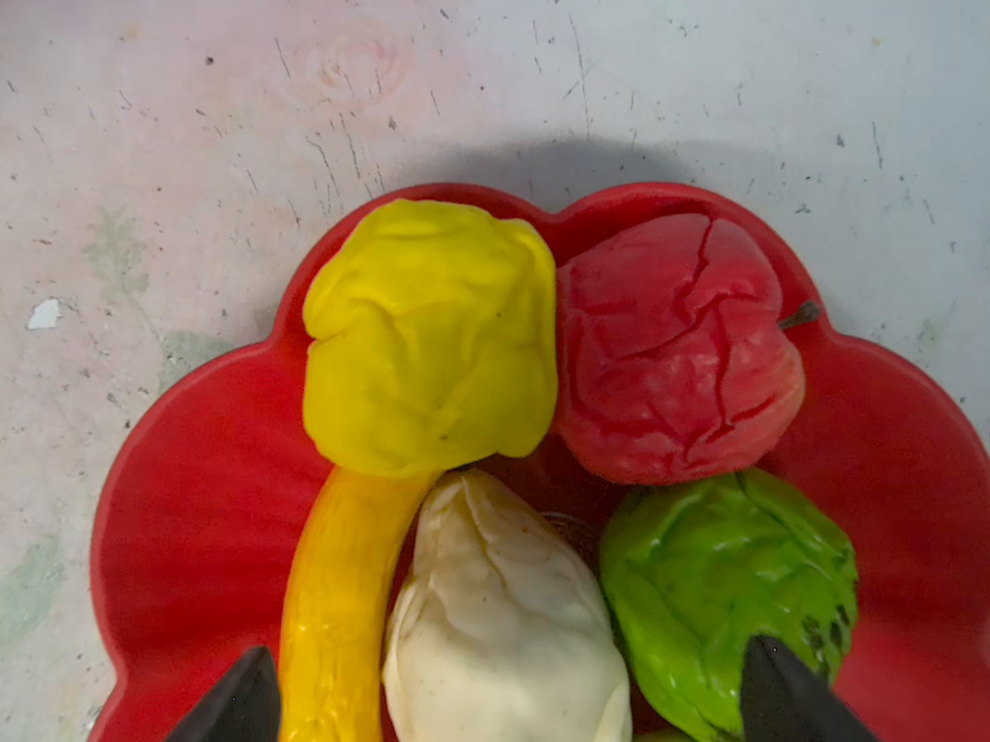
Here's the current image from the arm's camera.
Operator: To line the banana up horizontally with the crumpled red fruit located at (676, 350) in the image, which way should it not slide, right or left? Return JSON.
Robot: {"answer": "left"}
Operator: After spinning the image half a turn, is the banana on the left-hand side? Return JSON.
Robot: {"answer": "no"}
Operator: If the photo were cut along a vertical line running between the cream ball and the crumpled red fruit located at (676, 350), which piece would hold the cream ball, the left or right one? Return JSON.
Robot: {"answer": "left"}
Operator: If the lemon tows the green bumpy fruit located at (725, 581) behind it, which way is the pair heading in the image, left or right? Return JSON.
Robot: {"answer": "left"}
Operator: After spinning the image a full circle, would the red flower-shaped plate located at (198, 506) lie right or left of centre? Return JSON.
Robot: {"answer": "left"}
